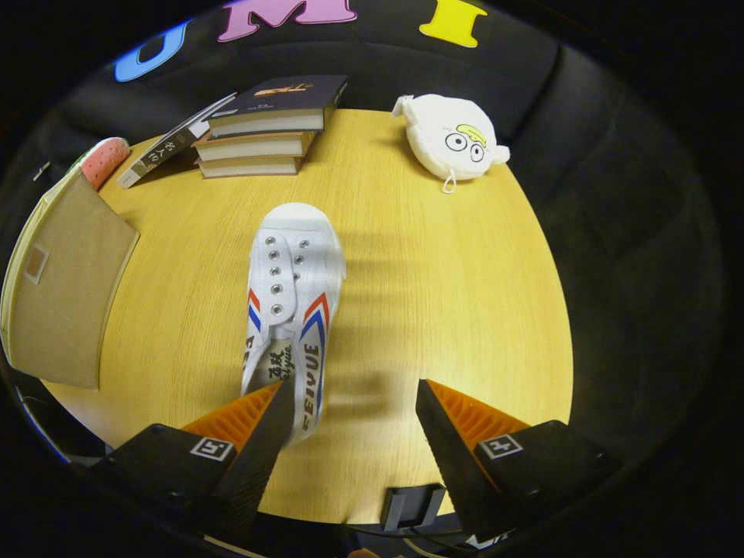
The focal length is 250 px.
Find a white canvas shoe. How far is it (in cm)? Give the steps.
Location: (294, 303)
Edge pixels: (247, 315), (329, 329)
Size in the image = sqrt((329 - 247)**2 + (329 - 315)**2) = 83 px
Actual size ~ 6.9 cm
Depth = focal length * actual size / size in the image = 250 * 6.9 / 83 = 20.8 cm
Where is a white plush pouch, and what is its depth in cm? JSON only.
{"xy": [452, 144], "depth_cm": 28.5}
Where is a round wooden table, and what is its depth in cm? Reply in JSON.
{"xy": [444, 310], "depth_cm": 26.1}
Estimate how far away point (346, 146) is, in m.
0.385
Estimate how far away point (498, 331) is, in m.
0.254
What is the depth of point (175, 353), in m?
0.214
